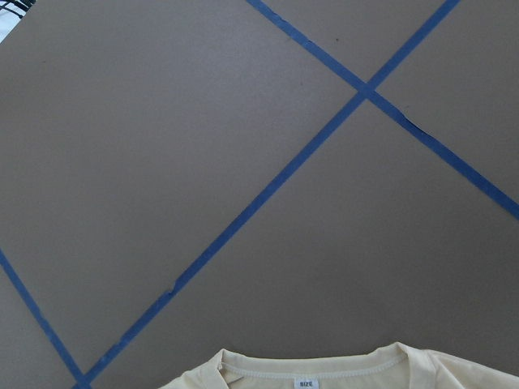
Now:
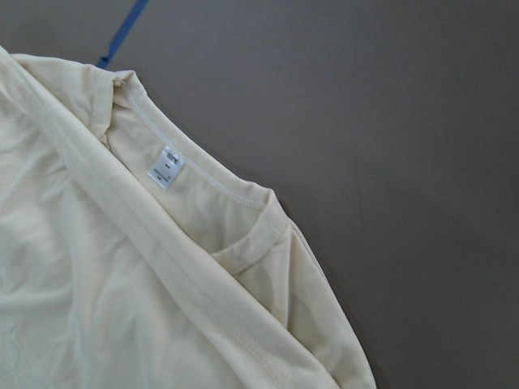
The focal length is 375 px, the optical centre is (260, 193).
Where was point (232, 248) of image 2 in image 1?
out of view
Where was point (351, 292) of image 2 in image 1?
out of view
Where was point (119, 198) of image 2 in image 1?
out of view
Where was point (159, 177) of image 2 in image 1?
out of view
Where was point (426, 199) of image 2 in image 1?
out of view
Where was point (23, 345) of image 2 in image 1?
out of view
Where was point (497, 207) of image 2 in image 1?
out of view
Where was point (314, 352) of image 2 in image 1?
out of view
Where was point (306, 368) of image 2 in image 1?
out of view
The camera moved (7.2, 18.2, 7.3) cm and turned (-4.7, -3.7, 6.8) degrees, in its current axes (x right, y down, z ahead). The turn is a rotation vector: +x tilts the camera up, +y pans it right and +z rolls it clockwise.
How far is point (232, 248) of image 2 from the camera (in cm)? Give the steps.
Match in image 1: out of view, so can't triangulate
Estimated depth: about 24.9 cm
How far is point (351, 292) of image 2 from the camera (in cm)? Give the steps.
Match in image 1: out of view, so can't triangulate
Estimated depth: about 22.4 cm
